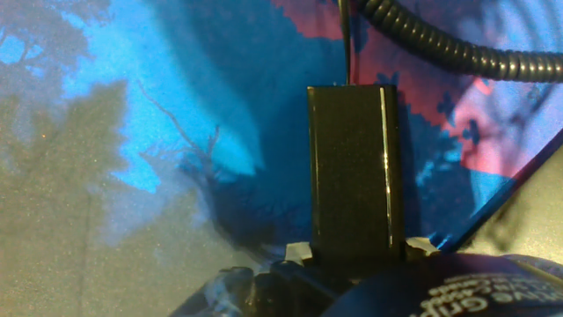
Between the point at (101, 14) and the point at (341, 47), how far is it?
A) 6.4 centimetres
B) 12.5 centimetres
B
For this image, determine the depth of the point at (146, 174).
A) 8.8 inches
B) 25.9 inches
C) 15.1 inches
A
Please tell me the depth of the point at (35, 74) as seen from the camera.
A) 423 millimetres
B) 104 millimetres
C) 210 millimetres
C
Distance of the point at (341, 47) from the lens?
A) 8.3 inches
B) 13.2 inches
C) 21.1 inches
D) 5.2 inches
A
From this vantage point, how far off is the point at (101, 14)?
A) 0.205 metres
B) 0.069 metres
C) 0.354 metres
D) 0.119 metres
A
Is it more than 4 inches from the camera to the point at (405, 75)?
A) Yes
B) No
A
